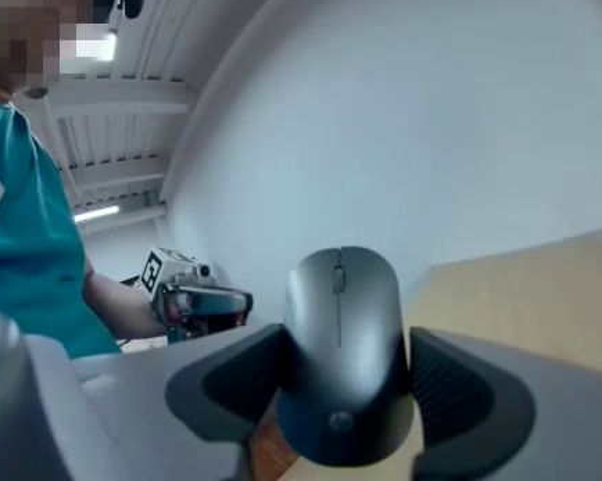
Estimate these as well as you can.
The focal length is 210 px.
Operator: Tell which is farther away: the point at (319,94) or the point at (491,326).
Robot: the point at (319,94)
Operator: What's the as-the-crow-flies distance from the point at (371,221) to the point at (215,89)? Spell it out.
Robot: one hundred seventy-eight centimetres
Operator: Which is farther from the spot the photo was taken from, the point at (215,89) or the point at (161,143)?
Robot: the point at (161,143)
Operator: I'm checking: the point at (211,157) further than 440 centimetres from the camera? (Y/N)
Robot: N
